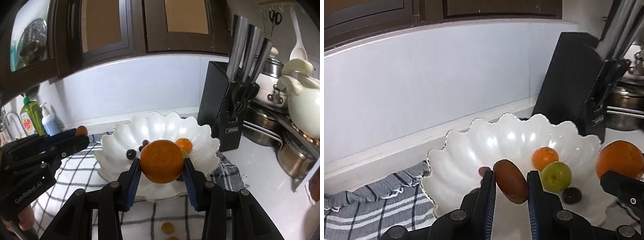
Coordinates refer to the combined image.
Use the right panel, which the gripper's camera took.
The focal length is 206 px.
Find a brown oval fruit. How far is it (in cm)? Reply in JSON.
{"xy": [510, 180], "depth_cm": 11.9}
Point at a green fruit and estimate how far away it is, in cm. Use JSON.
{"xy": [557, 176], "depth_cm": 29.2}
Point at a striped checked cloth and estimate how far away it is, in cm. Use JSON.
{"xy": [356, 218], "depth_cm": 24.6}
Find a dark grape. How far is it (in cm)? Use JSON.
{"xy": [572, 195], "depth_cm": 27.8}
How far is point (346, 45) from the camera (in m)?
0.243
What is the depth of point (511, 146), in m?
0.397
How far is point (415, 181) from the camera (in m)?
0.332
